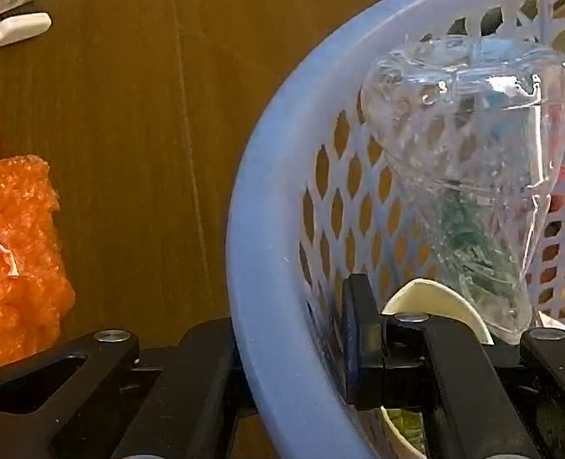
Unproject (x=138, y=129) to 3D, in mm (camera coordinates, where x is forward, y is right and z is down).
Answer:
(284, -68, -46)

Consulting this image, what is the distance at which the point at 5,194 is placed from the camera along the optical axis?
16.3cm

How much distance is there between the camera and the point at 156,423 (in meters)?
0.07

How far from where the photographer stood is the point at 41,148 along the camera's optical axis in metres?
0.24

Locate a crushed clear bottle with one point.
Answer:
(473,148)

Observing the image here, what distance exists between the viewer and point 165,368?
0.08 meters

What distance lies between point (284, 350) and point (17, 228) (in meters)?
0.11

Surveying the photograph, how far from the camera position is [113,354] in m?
0.08

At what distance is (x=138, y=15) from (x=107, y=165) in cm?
10.9

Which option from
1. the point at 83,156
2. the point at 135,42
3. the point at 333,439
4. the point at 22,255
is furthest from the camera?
the point at 135,42

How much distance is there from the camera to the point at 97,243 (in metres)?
0.24

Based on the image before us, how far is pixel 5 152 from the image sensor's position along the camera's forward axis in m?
0.22

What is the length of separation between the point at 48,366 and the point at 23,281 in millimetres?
86

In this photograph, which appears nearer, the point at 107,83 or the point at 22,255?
the point at 22,255

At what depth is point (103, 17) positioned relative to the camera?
300mm

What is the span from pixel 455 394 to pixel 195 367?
0.114ft

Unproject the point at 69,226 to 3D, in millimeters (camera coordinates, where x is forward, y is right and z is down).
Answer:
(232, -83, 0)

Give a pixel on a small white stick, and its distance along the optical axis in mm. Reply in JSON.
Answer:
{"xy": [17, 27], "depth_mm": 237}

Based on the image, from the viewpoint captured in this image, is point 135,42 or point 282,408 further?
point 135,42
